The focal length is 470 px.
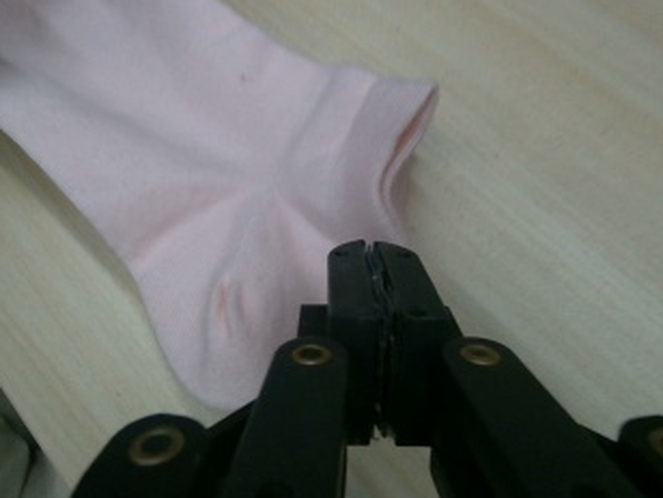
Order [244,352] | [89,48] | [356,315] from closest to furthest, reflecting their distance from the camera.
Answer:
1. [356,315]
2. [244,352]
3. [89,48]

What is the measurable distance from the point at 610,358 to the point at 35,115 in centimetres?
17.5

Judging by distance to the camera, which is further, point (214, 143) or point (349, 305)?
point (214, 143)

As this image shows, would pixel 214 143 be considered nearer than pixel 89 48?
Yes

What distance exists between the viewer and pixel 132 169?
0.13 m

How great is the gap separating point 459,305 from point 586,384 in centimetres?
3.7

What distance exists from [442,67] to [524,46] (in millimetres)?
27

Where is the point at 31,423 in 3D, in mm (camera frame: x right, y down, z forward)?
(-85, 49, 130)

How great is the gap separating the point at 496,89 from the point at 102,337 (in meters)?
0.14

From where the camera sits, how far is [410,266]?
0.303 feet

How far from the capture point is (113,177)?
0.13m

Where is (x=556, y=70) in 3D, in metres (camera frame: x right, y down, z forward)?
(0.071, -0.056, 0.147)

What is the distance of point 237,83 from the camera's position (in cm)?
14.3

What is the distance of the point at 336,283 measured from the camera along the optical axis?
8.6cm

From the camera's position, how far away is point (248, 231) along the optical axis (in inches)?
4.69

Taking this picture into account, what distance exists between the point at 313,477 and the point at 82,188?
0.356ft

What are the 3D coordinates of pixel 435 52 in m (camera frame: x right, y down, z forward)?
(0.034, -0.064, 0.153)

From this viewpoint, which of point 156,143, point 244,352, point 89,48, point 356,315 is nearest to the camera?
point 356,315

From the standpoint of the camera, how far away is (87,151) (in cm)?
13.1

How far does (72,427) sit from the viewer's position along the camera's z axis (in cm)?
12.9

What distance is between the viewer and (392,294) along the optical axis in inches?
3.30

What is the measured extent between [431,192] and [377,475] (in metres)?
0.08

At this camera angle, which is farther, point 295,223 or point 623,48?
point 623,48
